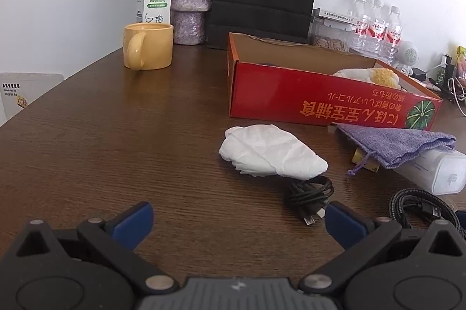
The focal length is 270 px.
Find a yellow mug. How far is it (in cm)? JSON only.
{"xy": [147, 46], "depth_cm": 43.4}
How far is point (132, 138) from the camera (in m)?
0.27
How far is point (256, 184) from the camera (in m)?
0.23
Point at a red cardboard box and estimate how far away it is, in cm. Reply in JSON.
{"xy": [313, 98], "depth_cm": 31.9}
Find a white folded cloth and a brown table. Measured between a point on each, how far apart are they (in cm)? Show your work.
White folded cloth: at (270, 154), depth ~ 23.4 cm
Brown table: at (97, 149), depth ~ 24.0 cm
Difference across the image ~ 16.8 cm
Depth difference = 24.0 - 23.4 = 0.6 cm
Total distance = sqrt(difference across the image**2 + depth difference**2) = sqrt(16.8**2 + 0.6**2) = 16.8 cm
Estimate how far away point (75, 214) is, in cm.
16.8
